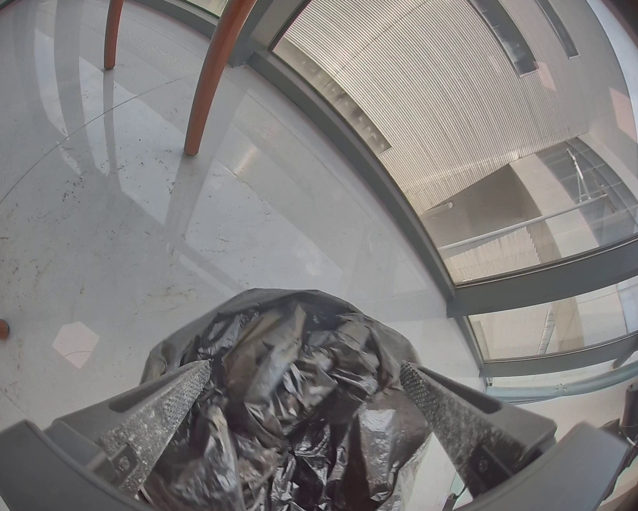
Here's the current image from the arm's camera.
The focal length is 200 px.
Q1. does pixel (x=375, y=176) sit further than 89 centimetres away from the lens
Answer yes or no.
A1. No.

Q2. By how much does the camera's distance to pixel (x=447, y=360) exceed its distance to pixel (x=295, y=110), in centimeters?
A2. 30.4

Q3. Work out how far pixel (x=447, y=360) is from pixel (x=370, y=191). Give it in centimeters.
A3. 93.5

